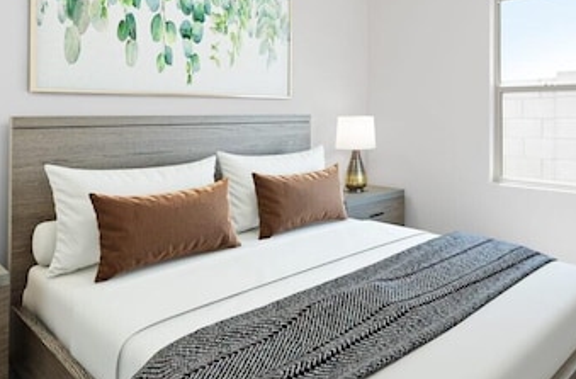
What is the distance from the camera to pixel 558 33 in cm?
319

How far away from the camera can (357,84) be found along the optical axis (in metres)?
4.26

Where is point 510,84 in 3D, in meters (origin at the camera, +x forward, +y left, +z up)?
(3.48, -1.66, 0.78)

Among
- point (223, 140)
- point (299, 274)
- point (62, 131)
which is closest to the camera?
point (299, 274)

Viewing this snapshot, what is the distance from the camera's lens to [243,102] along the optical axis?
3.45m

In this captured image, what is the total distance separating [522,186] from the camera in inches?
136

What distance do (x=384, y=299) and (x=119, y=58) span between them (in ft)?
6.61

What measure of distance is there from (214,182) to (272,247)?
529mm

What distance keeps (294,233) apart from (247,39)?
56.2 inches

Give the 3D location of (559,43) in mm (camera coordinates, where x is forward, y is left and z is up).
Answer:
(3187, -1887, 1012)

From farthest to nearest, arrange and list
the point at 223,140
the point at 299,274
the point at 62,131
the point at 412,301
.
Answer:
the point at 223,140 → the point at 62,131 → the point at 299,274 → the point at 412,301

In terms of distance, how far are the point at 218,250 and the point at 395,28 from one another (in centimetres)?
258

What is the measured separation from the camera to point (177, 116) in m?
3.02

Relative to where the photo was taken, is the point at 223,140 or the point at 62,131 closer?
the point at 62,131

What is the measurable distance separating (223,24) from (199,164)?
1.01 metres

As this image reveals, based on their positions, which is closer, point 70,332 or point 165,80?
point 70,332

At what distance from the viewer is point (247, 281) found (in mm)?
2112

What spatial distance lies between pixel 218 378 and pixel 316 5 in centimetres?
318

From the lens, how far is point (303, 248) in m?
2.53

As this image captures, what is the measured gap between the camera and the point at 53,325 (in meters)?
2.17

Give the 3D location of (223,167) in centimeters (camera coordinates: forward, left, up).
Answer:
(305, 38, 14)

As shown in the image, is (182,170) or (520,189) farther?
(520,189)

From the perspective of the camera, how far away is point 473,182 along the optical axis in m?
3.66
